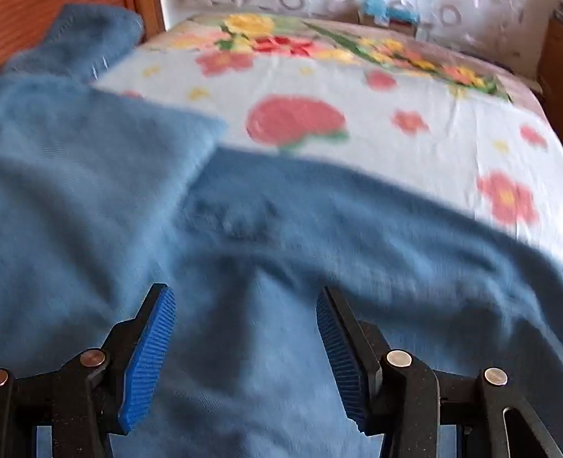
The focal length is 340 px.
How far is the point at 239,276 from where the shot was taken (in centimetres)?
16.3

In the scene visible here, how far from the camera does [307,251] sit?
0.169 m

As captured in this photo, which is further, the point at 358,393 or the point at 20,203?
the point at 20,203

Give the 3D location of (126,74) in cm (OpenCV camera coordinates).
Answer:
(-16.8, -17.0, 32.0)

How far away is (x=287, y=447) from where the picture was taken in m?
0.121

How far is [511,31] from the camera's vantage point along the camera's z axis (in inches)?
54.01

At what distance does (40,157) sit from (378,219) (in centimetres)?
22.2

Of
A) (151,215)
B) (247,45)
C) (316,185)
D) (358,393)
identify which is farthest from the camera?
(247,45)

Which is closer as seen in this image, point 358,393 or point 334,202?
point 358,393

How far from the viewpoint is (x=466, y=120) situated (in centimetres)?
28.2

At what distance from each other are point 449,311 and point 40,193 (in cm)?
23.9

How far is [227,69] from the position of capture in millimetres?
317

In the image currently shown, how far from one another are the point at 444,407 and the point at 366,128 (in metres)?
0.232

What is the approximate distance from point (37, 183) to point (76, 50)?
0.240 m

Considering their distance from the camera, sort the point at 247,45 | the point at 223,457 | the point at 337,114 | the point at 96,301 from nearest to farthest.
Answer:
the point at 223,457 → the point at 96,301 → the point at 337,114 → the point at 247,45

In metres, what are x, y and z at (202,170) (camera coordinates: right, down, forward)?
(-0.047, -0.035, 0.200)

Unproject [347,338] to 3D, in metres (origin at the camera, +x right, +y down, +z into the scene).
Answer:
(0.018, 0.030, 0.089)

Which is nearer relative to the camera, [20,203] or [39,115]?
[20,203]

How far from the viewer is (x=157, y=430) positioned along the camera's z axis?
0.117 meters

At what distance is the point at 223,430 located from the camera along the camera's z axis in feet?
0.398

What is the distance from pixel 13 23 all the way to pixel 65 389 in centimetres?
101.8

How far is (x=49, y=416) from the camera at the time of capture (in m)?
0.058

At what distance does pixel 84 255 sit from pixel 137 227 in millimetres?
32
